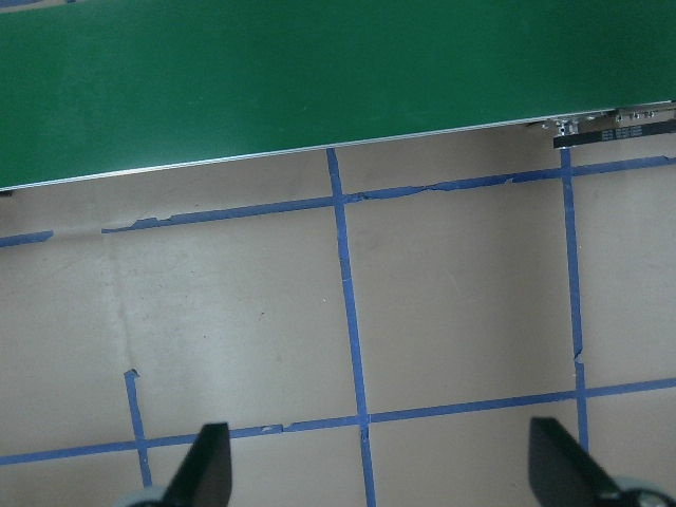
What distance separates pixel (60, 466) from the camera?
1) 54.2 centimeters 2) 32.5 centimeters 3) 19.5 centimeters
1
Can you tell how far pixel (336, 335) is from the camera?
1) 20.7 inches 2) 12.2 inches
1
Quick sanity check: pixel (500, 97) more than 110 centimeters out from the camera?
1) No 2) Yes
1
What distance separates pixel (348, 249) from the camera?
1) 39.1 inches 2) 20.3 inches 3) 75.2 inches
2
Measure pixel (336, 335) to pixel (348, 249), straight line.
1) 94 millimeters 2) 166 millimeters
1
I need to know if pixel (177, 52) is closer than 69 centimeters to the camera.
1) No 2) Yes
2
